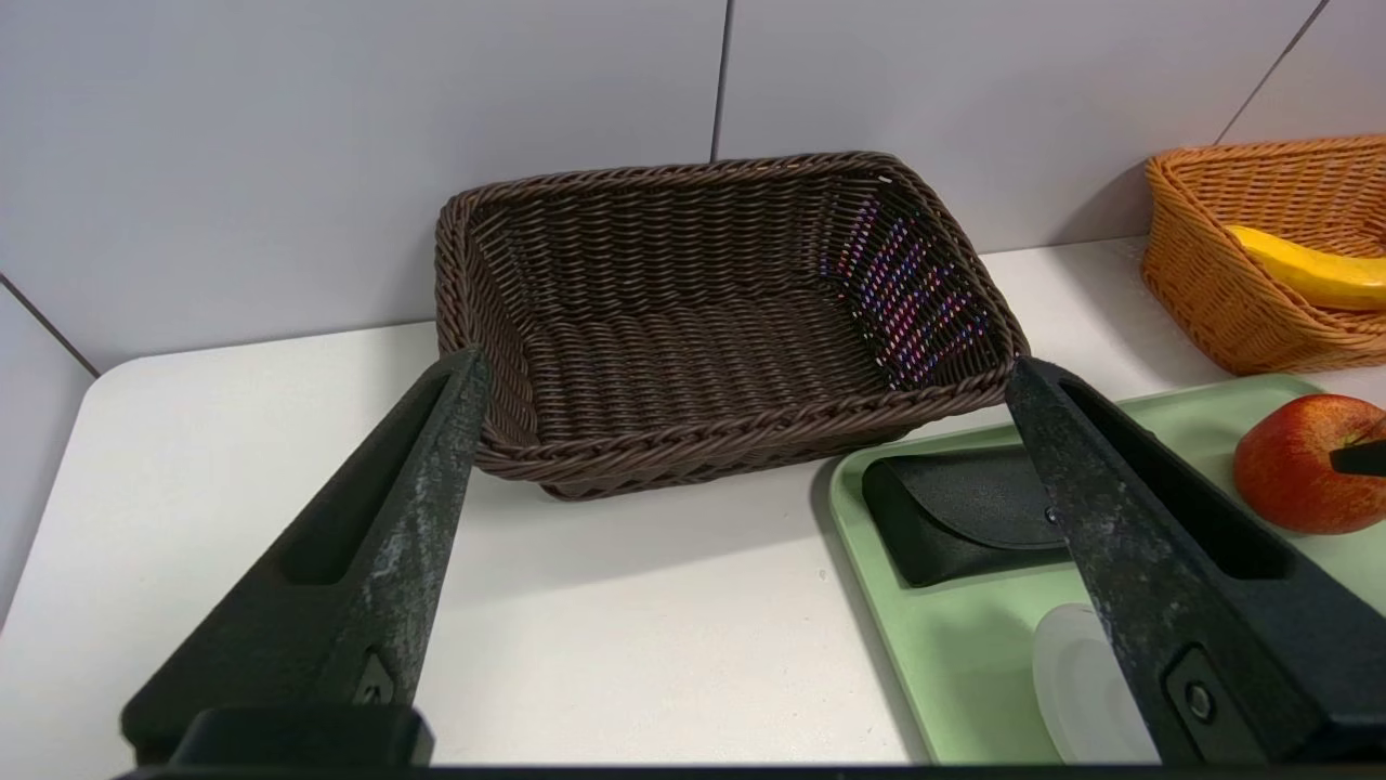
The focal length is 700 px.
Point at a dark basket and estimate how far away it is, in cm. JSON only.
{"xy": [715, 455], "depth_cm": 33.9}
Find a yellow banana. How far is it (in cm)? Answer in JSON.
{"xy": [1311, 276], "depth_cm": 50.8}
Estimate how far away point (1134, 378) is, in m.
0.49
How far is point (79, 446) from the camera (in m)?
0.41
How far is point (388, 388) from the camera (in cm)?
44.7
